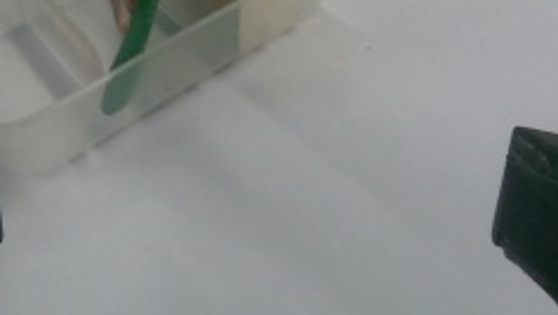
Query: The surface at (288, 29) from the surface at (417, 304), distance? Answer in mm.
Result: 173
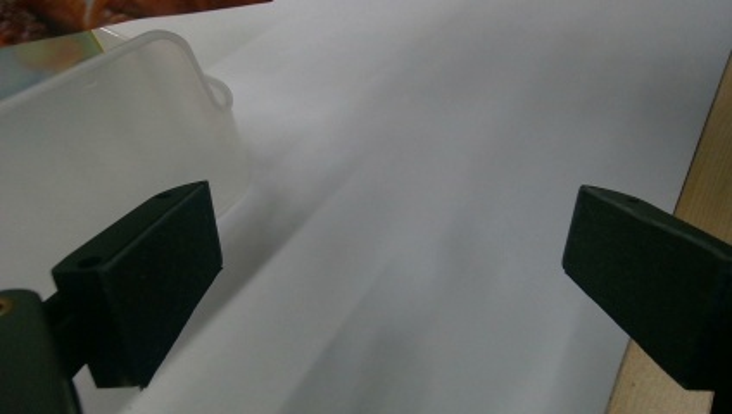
Query: The surface at (708, 337) from the tub near (111, 130), distance? Answer in mm.
Result: 156
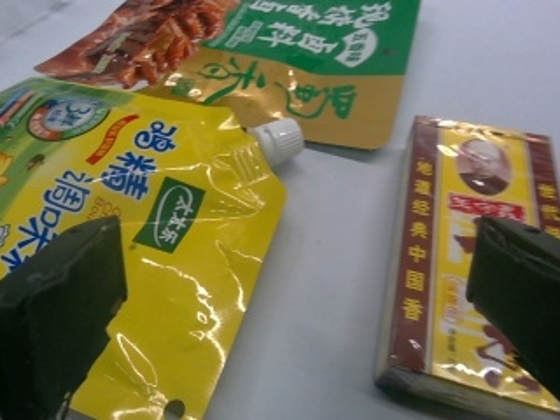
Query: The green pouch near (287, 60) from the yellow pouch near (95, 202), distance? Answer in mm.
Result: 149
